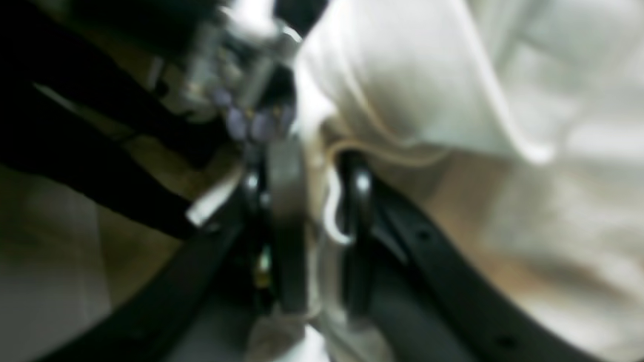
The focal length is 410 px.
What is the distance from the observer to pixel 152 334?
0.060 metres

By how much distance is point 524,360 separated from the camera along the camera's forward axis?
0.053 m

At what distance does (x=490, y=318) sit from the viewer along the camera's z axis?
6.1 centimetres

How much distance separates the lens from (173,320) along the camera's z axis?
6.3cm

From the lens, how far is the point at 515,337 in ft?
0.190

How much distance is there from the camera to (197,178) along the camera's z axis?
137.0 cm

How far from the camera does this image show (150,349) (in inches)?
2.22

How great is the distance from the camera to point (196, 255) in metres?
0.079
